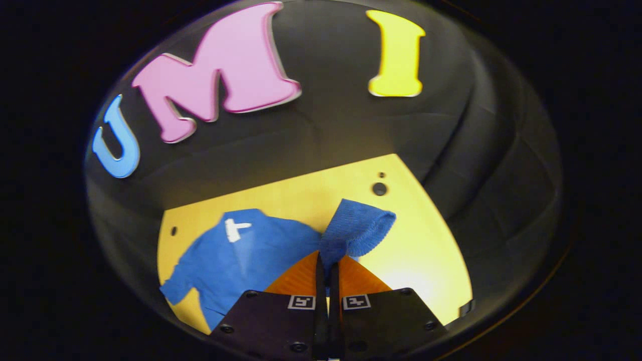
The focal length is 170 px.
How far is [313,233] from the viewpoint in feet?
1.204

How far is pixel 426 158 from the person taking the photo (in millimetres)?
621

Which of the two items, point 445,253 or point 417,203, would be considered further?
point 417,203

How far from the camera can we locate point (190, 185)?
1.465 ft

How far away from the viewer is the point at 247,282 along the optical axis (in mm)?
286

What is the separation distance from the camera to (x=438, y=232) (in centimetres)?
31.7

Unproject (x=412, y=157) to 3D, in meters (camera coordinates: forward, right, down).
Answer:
(0.589, 0.378, -0.129)

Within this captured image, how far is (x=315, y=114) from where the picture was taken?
35.1 cm

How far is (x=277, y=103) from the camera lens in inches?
11.47

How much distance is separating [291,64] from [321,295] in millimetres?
368

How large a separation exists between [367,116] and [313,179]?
0.271 meters

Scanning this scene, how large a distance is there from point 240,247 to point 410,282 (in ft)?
1.405

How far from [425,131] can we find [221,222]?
0.776 meters

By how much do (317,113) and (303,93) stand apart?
0.071m

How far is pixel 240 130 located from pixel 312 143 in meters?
0.203

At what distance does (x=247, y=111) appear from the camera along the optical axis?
0.946 feet

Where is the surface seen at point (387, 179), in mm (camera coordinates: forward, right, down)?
(472, 205, -18)

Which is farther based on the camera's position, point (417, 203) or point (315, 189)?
point (315, 189)

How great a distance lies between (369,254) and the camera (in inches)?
12.61

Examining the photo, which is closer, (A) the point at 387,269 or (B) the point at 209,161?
(A) the point at 387,269

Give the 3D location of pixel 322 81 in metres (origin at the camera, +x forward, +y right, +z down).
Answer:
(0.271, 0.001, -0.243)
